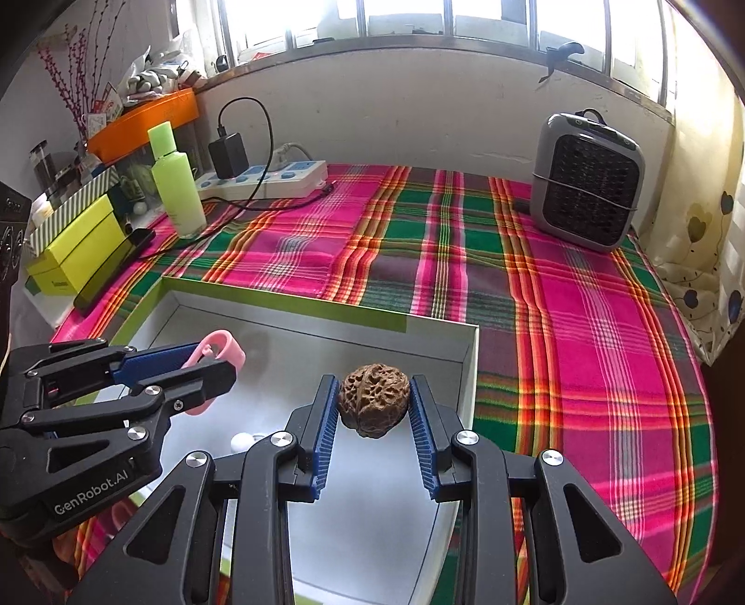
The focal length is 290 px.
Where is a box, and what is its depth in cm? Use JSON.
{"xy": [373, 541], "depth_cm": 10.2}
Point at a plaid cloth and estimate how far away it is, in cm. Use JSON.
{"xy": [588, 368], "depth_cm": 15.0}
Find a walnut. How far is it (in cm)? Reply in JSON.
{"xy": [373, 395], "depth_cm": 10.2}
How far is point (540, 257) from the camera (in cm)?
22.9
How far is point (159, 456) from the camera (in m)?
0.068
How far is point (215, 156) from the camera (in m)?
0.337
